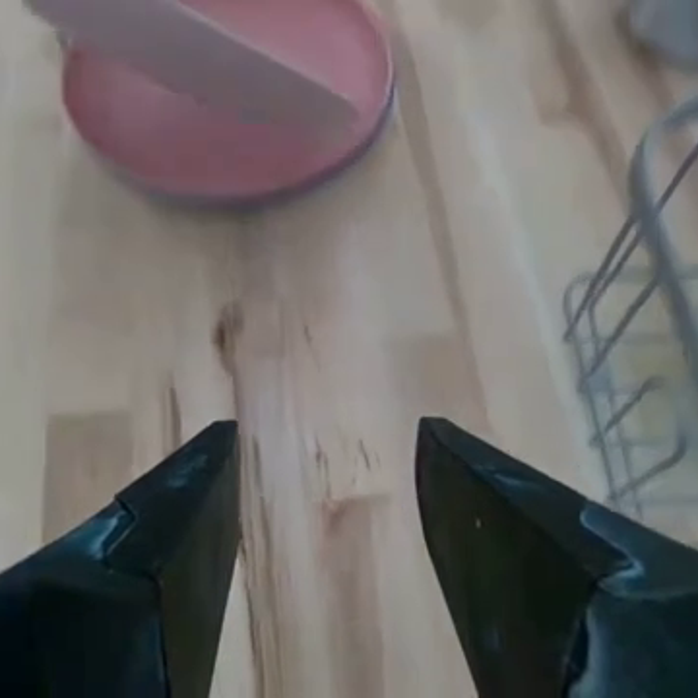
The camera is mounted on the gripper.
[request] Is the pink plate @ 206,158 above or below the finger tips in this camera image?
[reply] In the camera image, the pink plate @ 206,158 is above the finger tips.
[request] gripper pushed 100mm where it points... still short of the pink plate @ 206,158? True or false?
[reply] True.
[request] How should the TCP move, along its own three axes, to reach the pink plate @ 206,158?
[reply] Using the gripper's own axes, the move from the fingertips to the pink plate @ 206,158 is 4.8cm left, 2.9cm up and 30.1cm forward.
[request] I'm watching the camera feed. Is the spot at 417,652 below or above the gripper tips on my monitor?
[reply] In the picture, the spot at 417,652 is below the gripper tips.
